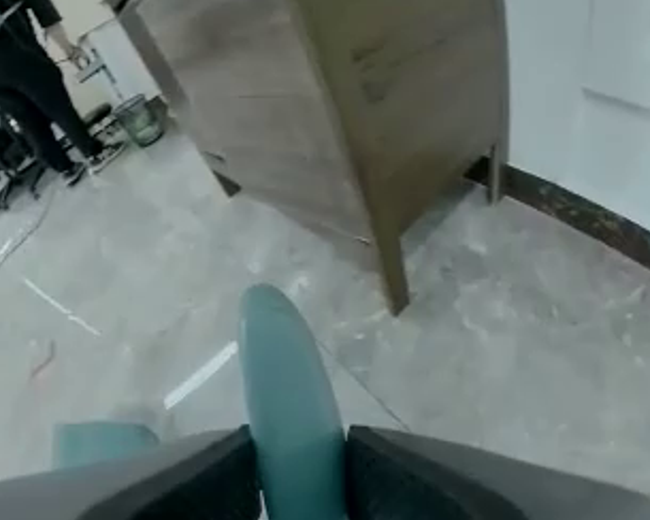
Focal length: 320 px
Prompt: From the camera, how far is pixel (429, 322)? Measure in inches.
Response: ~25.7 inches

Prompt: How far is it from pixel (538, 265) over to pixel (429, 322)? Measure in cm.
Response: ~29.2 centimetres

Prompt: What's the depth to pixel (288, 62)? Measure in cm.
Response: ~34.1 centimetres

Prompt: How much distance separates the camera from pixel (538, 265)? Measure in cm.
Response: ~66.4 centimetres

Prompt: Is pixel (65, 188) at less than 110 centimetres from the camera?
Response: no

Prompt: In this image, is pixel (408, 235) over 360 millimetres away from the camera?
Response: yes

